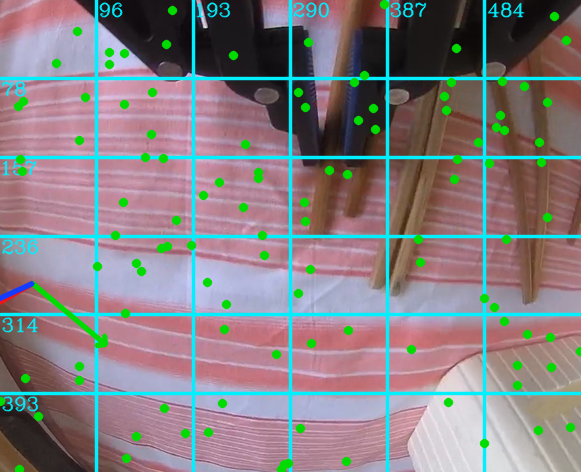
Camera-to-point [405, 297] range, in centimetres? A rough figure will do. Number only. 15
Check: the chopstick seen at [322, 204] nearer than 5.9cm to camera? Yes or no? No
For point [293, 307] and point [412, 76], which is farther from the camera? point [293, 307]
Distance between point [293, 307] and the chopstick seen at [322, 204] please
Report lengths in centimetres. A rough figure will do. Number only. 5
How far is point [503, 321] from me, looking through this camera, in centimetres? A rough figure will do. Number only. 16
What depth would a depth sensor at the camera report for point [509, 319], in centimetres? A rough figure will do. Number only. 16
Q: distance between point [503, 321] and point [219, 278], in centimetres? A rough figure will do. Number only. 17
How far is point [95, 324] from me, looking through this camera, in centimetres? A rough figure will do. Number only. 16
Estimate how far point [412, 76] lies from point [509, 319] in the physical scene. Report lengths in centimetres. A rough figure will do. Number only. 17
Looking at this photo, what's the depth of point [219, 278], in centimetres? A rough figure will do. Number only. 14
